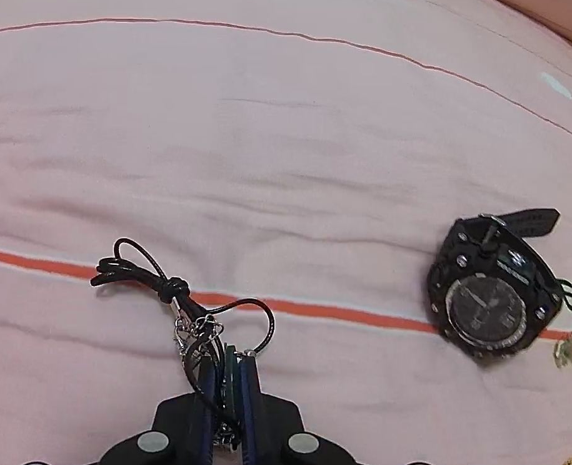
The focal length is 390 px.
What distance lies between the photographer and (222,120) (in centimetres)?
20.8

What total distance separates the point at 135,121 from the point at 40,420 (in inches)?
6.22

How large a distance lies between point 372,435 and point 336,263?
0.244 feet

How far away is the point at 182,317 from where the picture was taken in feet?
0.436

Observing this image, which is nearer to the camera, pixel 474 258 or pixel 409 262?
pixel 474 258

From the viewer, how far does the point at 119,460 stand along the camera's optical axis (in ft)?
0.209

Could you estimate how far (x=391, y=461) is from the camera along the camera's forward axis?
0.399 ft

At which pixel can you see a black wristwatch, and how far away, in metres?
(486, 291), 0.144 metres

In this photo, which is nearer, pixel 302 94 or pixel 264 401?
pixel 264 401

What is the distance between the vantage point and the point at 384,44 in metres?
0.321

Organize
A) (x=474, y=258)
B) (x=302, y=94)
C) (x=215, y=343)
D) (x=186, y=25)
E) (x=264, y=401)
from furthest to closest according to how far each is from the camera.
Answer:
(x=186, y=25), (x=302, y=94), (x=474, y=258), (x=215, y=343), (x=264, y=401)

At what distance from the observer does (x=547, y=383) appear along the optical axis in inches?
6.16

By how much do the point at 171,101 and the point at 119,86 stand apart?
0.038 metres

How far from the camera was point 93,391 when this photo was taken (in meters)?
0.112

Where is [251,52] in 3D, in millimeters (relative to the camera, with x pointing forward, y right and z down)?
(261, -21, -134)

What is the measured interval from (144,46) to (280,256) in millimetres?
195

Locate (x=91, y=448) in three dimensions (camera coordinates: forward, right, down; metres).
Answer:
(0.100, -0.063, 0.071)

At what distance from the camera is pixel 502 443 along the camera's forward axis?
0.133 m

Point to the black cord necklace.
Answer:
[164, 285]
